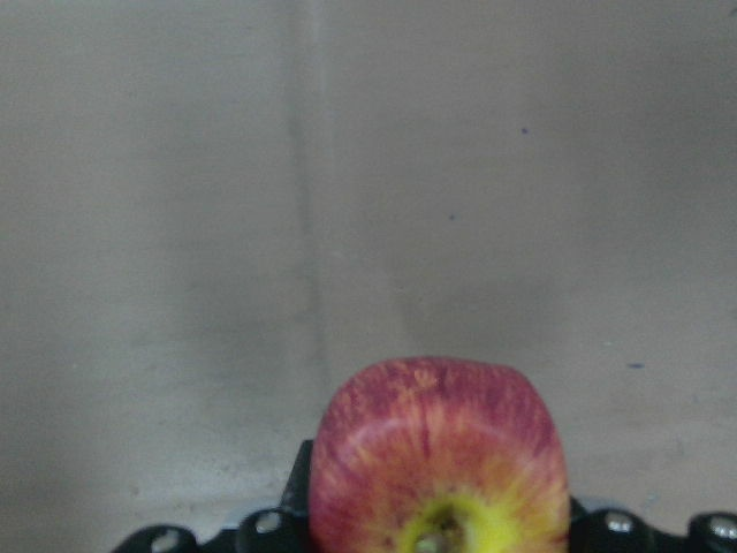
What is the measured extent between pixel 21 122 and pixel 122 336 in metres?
0.101

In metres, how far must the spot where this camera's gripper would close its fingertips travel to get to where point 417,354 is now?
0.073

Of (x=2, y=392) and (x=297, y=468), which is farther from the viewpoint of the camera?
(x=2, y=392)

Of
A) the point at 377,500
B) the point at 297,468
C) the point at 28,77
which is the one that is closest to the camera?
the point at 377,500

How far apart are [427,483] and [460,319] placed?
4.94 inches

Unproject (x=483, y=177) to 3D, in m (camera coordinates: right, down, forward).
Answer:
(0.048, -0.043, 0.228)

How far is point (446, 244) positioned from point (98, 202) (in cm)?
14.9

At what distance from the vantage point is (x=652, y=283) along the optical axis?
0.751ft

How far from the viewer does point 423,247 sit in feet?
0.748

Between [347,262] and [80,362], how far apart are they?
122 millimetres

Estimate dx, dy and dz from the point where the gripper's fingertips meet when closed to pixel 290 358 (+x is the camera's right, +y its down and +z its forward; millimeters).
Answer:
(-46, -23, 68)

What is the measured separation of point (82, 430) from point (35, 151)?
12.1 centimetres

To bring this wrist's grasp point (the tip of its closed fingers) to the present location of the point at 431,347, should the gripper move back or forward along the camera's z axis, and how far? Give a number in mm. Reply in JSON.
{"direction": "forward", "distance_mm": 68}

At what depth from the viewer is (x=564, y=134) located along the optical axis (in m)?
0.228

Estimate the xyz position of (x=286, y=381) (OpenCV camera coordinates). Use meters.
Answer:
(-0.036, 0.044, 0.228)

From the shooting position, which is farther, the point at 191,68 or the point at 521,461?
the point at 191,68

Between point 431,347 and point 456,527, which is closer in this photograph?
point 456,527

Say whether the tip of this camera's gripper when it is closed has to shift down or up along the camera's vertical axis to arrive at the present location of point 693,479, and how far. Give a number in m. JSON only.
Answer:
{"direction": "down", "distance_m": 0.029}

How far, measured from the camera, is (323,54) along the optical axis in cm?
22.7

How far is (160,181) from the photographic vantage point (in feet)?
0.745

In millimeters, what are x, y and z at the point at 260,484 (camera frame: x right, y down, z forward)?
(-47, 88, 228)

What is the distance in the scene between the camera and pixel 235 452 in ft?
0.749

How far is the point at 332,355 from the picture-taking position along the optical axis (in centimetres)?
22.8

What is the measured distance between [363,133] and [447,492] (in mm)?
160

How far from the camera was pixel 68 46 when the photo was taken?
0.226 metres

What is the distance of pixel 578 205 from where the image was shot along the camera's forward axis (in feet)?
0.749

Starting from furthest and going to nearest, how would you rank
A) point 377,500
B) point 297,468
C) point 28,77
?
point 28,77
point 297,468
point 377,500
